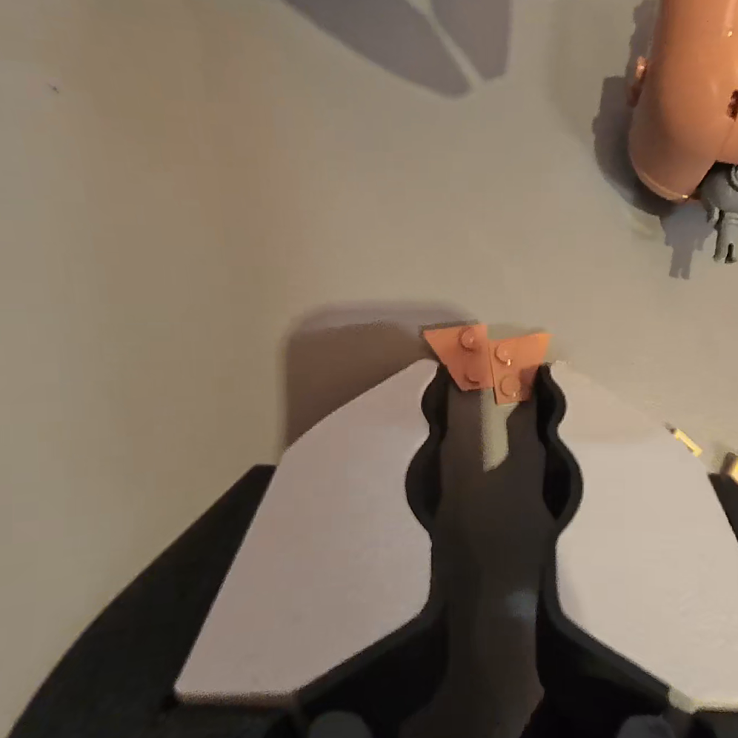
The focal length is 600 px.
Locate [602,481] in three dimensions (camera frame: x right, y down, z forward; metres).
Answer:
(0.037, 0.018, 0.086)

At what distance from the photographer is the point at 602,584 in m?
0.07

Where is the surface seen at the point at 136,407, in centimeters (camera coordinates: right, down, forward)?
(-5.4, 1.0, 16.3)

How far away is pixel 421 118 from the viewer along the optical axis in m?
0.16

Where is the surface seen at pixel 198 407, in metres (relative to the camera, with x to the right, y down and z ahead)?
(-0.039, 0.011, 0.160)

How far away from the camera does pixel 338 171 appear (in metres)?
0.16

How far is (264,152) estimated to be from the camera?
168mm

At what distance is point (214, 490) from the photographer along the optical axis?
155 mm

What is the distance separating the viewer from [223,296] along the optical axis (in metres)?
0.16

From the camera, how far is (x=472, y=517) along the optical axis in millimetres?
141

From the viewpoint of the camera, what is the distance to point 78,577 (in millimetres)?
158

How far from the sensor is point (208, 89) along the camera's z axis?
0.572 feet
